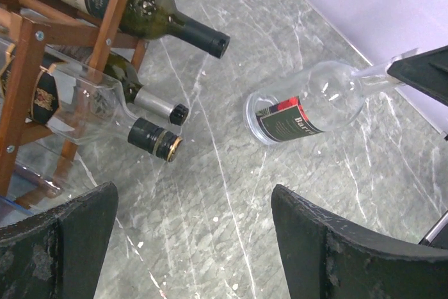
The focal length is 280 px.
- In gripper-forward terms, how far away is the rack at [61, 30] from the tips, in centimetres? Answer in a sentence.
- The rack lies ahead of the gripper tips, along the gripper axis, by 16.2 centimetres.
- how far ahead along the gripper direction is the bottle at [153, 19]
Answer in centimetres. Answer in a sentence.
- Counting only the direction the gripper points, the bottle at [153, 19] is ahead of the jaw tips by 25.5 centimetres.
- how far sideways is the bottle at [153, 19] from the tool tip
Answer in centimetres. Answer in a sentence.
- The lateral move that lines the hand up with the bottle at [153, 19] is 5.8 centimetres to the left.
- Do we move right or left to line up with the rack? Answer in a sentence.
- To center on the rack, the arm must translate left.
